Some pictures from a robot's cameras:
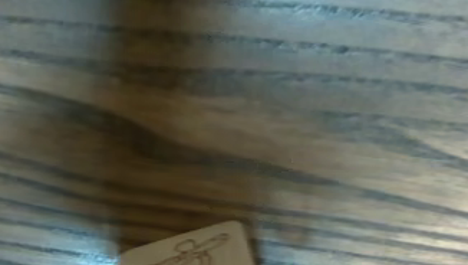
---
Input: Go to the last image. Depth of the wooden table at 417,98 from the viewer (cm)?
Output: It's about 10.0 cm away.
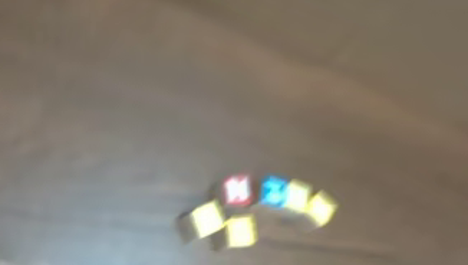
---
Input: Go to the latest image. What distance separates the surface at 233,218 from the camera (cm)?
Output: It's 49.3 cm away.
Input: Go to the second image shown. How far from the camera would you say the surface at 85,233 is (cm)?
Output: I'd estimate 44.6 cm.
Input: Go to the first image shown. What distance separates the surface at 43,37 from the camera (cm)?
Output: 8.9 cm.
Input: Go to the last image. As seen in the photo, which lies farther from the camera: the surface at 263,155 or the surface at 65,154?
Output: The surface at 263,155 is farther.
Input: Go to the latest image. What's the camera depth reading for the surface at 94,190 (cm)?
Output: It's roughly 46.5 cm from the lens.
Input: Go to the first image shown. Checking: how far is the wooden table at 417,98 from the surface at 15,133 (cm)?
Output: Straight line: 8.4 cm.
